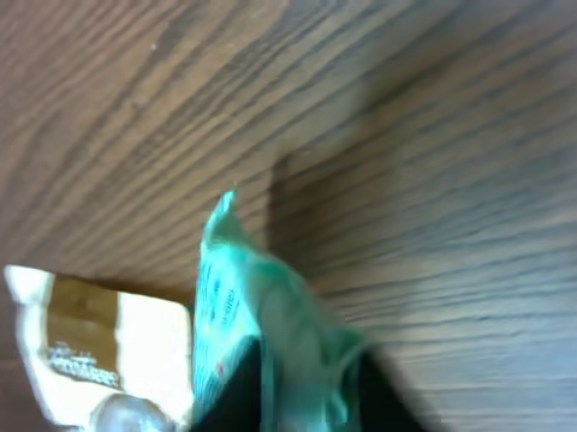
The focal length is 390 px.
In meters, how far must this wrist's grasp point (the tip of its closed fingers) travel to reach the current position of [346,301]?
0.082

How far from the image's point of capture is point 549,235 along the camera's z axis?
0.419 feet

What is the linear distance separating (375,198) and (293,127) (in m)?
0.042

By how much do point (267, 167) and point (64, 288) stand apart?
0.164 m

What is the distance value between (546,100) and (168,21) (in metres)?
0.137

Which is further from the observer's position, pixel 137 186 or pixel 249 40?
pixel 137 186

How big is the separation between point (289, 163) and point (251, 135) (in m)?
0.019

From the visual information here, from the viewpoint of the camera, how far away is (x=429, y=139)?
0.131 m

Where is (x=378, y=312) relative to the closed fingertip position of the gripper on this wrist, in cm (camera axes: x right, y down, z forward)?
(3.2, 0.8, 7.6)

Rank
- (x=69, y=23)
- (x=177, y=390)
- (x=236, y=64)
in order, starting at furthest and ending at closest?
(x=177, y=390), (x=69, y=23), (x=236, y=64)

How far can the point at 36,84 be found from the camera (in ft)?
0.642

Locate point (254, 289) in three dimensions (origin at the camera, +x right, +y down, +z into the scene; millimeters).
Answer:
(-7, 16, 87)

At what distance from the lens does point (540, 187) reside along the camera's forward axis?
12.3 centimetres

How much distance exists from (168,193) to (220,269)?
103mm

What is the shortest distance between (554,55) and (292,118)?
0.088 meters

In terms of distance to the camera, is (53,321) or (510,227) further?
(53,321)

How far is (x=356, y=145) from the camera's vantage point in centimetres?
14.3

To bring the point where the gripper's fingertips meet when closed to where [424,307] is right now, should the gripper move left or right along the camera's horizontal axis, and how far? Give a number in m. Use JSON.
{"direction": "right", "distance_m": 0.049}

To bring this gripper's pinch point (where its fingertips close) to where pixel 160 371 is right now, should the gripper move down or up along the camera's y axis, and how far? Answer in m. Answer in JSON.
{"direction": "down", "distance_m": 0.048}

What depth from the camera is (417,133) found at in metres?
0.132

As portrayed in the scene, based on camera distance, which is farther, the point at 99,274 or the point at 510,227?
the point at 99,274

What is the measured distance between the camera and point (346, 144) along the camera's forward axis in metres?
0.145

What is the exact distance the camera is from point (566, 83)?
0.356 feet

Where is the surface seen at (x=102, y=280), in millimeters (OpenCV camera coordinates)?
(-109, 38, 240)

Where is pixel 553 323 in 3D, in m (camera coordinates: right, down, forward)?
(0.101, 0.041, 0.140)

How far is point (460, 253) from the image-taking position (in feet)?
0.471

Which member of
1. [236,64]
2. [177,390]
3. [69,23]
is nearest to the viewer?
[236,64]
